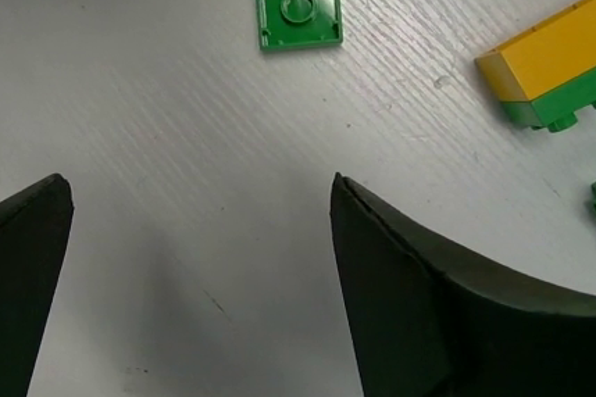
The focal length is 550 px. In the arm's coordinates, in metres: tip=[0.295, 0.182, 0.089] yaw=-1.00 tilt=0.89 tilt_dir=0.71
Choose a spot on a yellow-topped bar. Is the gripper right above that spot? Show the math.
Yellow-topped bar: pixel (584, 58)
Going straight down, the gripper lands at: (239, 167)
Gap right in the image: about 0.116 m
Gap up in the image: about 0.041 m
Image right, in the arm's axes = (cos(yaw), sin(yaw)) = (cos(-1.00), sin(-1.00)) = (0.540, -0.841)
Image up, in the arm's axes = (-sin(yaw), cos(yaw)) = (0.841, 0.540)
Move = gap right * image right + gap up * image up = 0.116 * (0.540, -0.841) + 0.041 * (0.841, 0.540) = (0.097, -0.075) m
Goal = tip + move = (0.295, 0.182) + (0.097, -0.075) = (0.392, 0.107) m
Distance to move = sqrt(0.097^2 + (-0.075)^2) = 0.123 m
Lined up (within 0.02 m)? 0.123 >= 0.02, so no
